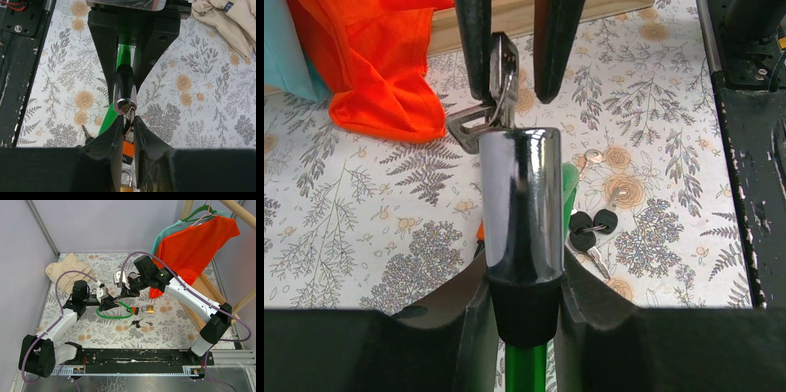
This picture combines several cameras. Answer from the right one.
> How far is the chrome lock barrel at pixel 519,208 from my fingertips? Roughly is fine. Tell me briefly.
The distance from the fingertips to the chrome lock barrel at pixel 519,208 is 7 cm.
